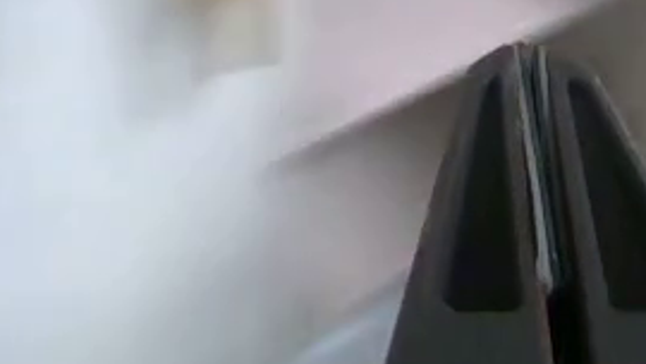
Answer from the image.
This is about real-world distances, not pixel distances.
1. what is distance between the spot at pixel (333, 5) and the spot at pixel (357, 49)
1.8 inches
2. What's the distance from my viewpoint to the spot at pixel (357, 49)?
21.8 inches
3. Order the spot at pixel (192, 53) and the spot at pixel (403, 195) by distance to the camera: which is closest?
the spot at pixel (192, 53)
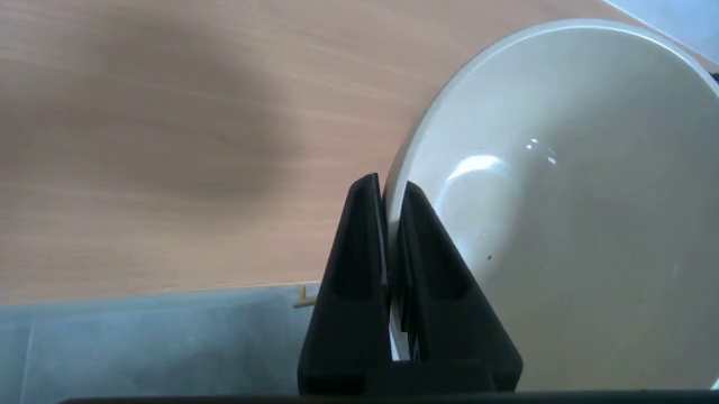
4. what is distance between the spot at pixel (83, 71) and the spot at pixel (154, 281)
6.4 inches
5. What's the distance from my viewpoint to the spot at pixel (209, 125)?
11.9 inches
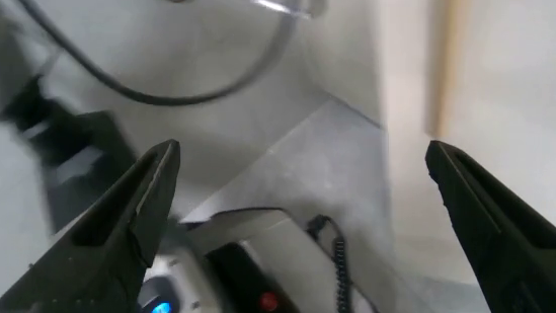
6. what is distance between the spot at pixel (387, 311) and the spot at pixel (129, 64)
29.0 inches
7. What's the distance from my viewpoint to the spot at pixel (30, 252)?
30.7 inches
